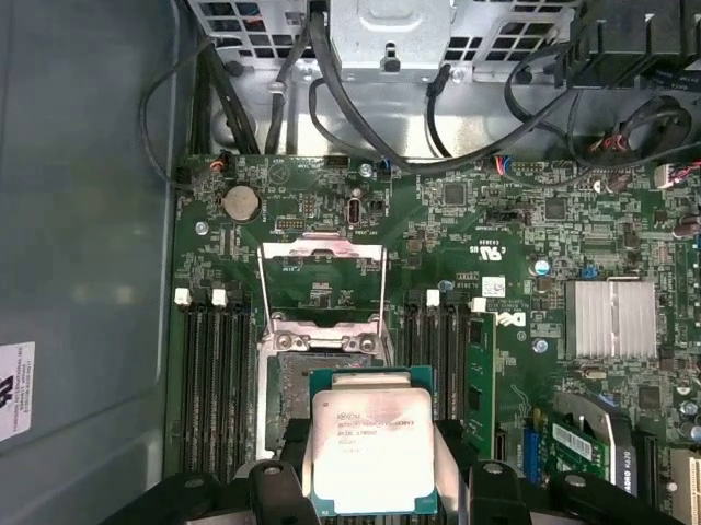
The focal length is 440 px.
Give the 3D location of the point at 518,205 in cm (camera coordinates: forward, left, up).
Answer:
(24.9, -9.8, 3.6)

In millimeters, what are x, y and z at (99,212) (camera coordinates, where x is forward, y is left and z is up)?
(182, 105, 23)

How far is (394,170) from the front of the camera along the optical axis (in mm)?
253

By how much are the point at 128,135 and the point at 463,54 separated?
19.1 cm

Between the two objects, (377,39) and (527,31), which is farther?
(527,31)

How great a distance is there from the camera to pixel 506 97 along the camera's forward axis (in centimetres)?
24.3

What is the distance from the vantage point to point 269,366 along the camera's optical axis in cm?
24.4

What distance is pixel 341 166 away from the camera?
0.25 meters

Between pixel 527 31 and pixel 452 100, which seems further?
pixel 452 100

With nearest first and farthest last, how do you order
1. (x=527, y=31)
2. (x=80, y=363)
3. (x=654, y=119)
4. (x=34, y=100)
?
(x=34, y=100) → (x=80, y=363) → (x=527, y=31) → (x=654, y=119)

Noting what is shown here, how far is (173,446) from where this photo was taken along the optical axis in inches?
9.55

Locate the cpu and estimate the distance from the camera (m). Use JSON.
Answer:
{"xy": [371, 443], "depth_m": 0.153}

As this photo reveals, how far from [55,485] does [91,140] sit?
13.4 cm

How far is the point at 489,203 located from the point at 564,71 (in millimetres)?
76

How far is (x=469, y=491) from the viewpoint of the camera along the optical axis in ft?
0.33

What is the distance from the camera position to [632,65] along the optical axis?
187mm

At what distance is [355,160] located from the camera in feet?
0.83

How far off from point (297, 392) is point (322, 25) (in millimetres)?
184
